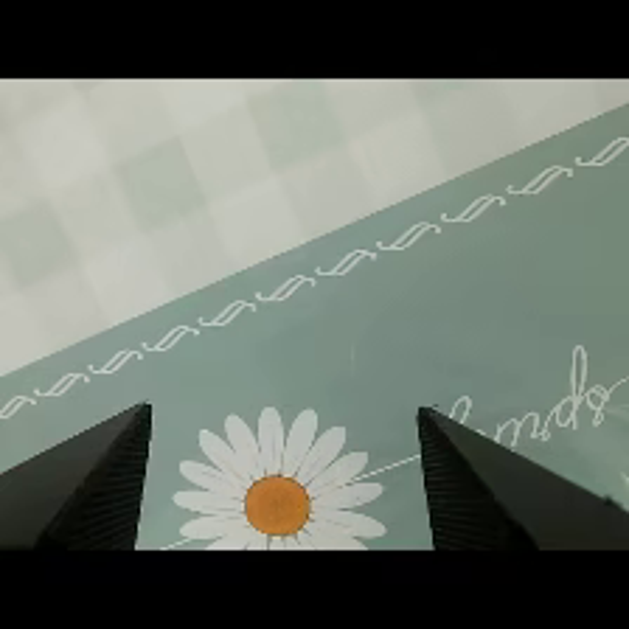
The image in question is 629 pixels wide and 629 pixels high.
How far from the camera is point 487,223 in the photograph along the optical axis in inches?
13.24

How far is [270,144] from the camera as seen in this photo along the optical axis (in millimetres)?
335

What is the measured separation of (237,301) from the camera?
0.353m

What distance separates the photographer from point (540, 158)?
0.328 m

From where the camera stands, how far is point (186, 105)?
0.334 meters

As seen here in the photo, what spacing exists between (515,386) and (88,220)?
0.239 metres

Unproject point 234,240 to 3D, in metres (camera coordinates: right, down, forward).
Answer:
(-0.030, -0.044, 0.347)

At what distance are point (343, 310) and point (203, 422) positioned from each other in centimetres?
9.9

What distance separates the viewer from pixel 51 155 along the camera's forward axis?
34.4 cm

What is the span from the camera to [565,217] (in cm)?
33.3

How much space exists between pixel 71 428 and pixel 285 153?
0.623 ft

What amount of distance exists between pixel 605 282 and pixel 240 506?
0.745 ft

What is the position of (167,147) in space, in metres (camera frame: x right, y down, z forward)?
(-0.063, -0.090, 0.339)

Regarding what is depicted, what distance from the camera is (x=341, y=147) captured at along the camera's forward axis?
33.3cm

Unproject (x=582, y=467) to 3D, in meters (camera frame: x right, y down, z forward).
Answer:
(0.155, 0.076, 0.361)

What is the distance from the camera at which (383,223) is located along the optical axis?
0.340 m

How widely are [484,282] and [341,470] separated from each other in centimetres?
12.7

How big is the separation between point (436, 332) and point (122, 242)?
17.0 cm
